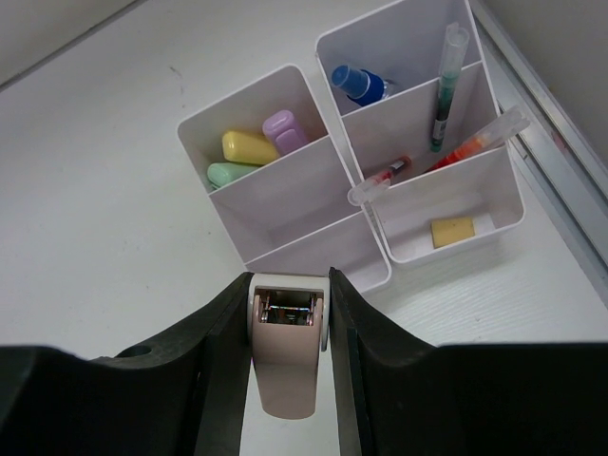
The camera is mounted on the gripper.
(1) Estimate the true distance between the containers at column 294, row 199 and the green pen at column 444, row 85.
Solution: About 14.5cm
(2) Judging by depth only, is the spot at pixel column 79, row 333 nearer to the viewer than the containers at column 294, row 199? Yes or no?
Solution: No
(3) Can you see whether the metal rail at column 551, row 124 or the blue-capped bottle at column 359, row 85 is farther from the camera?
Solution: The metal rail
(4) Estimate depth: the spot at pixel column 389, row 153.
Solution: About 32.0cm
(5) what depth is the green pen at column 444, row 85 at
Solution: About 22.8cm
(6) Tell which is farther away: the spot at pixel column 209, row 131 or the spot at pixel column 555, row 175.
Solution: The spot at pixel column 555, row 175
